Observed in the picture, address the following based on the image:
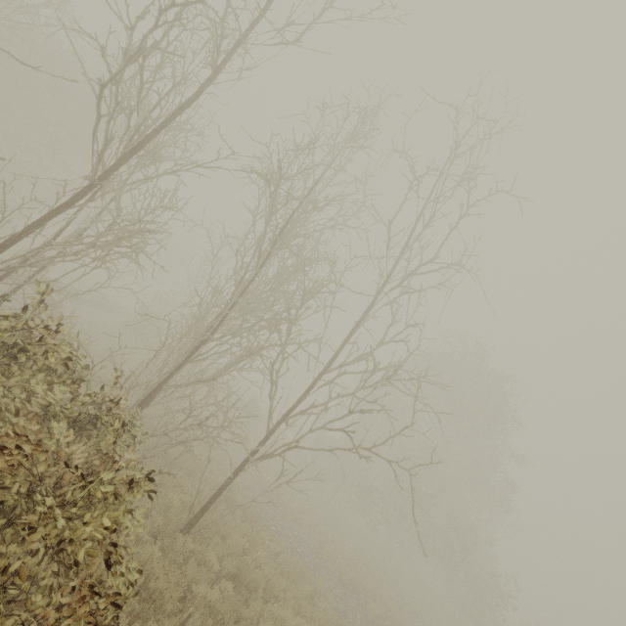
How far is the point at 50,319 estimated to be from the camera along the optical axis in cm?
481

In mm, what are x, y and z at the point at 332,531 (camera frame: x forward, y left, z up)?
(18734, -1142, -13085)

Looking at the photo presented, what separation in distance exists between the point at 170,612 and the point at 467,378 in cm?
2709

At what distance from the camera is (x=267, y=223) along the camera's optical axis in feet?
26.1

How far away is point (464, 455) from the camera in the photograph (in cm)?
2694

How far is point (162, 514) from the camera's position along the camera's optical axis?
818cm

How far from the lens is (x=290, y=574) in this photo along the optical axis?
10312mm

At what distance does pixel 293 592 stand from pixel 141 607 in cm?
589

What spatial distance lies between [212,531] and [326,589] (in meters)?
7.01

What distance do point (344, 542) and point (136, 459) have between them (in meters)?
18.6

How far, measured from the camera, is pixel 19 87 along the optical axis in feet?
60.6

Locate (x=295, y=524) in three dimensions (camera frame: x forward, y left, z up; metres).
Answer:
(16.25, 0.89, -10.99)

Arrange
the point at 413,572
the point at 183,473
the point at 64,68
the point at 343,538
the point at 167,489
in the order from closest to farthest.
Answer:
the point at 167,489 → the point at 183,473 → the point at 343,538 → the point at 64,68 → the point at 413,572

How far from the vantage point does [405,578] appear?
21969mm

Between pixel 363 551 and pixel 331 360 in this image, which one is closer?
pixel 331 360

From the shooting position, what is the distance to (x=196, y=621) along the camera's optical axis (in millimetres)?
6059

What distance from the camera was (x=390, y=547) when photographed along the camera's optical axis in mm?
27234

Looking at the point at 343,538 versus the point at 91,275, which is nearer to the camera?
the point at 343,538

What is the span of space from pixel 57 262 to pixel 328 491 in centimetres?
2872

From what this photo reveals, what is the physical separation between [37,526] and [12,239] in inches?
190

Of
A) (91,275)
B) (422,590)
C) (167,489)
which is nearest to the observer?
(167,489)

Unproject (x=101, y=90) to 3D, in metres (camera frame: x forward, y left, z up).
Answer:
(5.58, 3.78, 3.97)

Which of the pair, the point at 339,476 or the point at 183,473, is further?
the point at 339,476
